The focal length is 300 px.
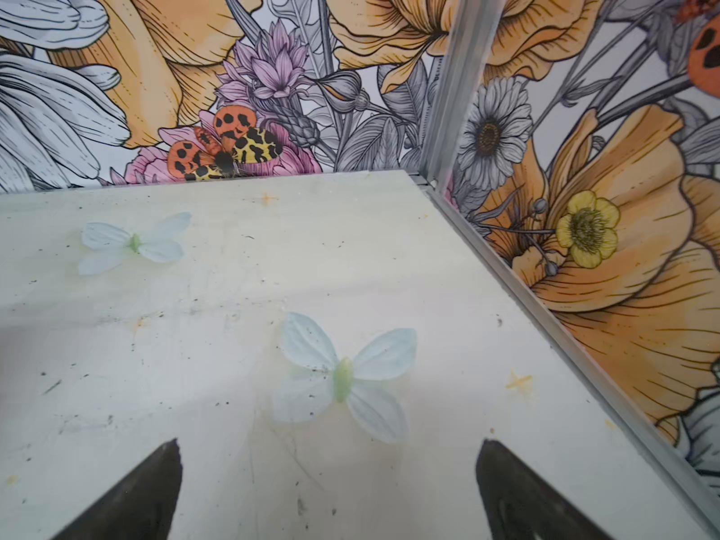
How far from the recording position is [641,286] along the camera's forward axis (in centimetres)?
26.6

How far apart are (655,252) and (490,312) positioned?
0.124 metres

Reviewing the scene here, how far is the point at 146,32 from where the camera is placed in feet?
1.006

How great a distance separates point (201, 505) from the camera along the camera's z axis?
14.2cm

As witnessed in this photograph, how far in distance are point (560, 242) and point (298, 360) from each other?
28.5cm

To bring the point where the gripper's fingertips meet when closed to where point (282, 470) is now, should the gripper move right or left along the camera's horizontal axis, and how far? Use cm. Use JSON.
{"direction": "left", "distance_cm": 3.3}

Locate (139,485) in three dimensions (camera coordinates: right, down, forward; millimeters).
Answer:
(-54, 49, 66)

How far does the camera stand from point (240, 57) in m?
0.347

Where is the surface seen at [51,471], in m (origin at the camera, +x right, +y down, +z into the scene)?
(-0.167, 0.101, 0.141)

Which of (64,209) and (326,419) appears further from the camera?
(64,209)

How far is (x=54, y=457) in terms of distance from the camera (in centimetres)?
14.6

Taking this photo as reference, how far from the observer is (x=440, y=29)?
401mm

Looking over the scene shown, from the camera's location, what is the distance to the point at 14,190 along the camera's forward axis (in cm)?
34.6

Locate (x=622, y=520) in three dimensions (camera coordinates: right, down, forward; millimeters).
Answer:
(138, 125, 169)

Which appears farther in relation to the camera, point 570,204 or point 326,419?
point 570,204

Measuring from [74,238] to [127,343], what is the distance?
0.155m

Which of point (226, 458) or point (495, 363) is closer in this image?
point (226, 458)

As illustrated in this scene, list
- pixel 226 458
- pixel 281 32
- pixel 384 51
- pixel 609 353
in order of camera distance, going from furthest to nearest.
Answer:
pixel 384 51, pixel 281 32, pixel 609 353, pixel 226 458

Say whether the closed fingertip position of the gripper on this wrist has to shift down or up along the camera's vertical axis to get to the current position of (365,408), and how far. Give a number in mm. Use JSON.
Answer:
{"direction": "down", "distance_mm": 28}

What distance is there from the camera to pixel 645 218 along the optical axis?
262 mm

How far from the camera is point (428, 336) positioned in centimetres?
24.1

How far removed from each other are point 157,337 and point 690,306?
0.386 metres

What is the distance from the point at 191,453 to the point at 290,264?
6.40 inches

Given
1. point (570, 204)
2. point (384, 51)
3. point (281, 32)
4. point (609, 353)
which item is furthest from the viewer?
point (384, 51)

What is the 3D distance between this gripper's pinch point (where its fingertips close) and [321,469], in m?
0.088

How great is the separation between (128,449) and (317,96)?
1.303 ft

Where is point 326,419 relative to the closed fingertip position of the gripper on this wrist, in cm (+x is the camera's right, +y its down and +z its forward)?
(-1.1, 3.2, 9.2)
